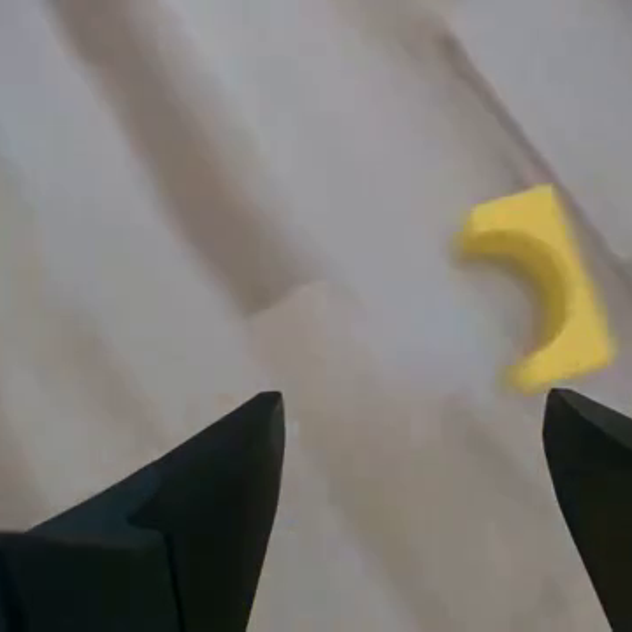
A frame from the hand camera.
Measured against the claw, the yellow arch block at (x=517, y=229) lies right.
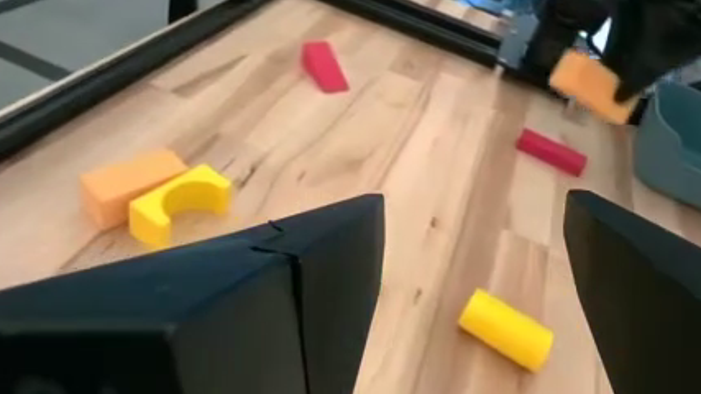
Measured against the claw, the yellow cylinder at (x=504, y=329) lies right.
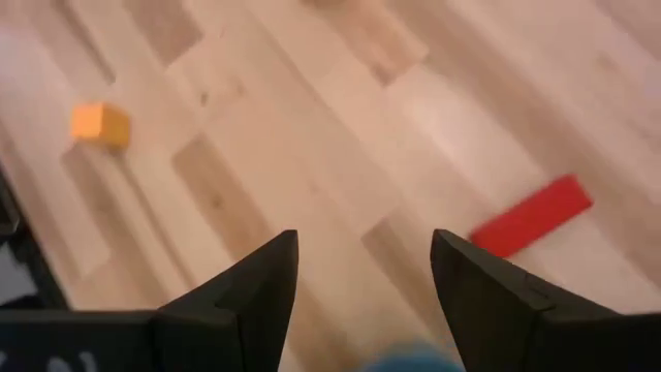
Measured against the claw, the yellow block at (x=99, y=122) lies left.
